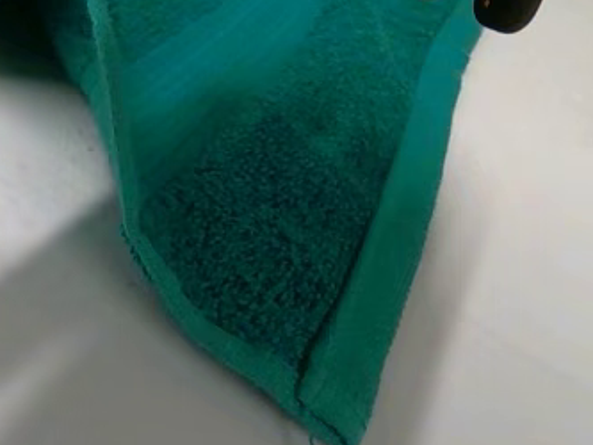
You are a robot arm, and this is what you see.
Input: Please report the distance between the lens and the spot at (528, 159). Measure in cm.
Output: 26.5 cm from the camera.
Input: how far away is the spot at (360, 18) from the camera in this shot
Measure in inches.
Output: The spot at (360, 18) sits about 11.5 in away.
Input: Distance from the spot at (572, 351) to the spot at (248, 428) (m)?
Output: 0.096 m
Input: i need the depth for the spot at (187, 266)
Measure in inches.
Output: Somewhere near 6.4 in.
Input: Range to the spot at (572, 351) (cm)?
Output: It's 19.3 cm away.
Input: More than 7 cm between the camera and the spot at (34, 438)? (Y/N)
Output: Y
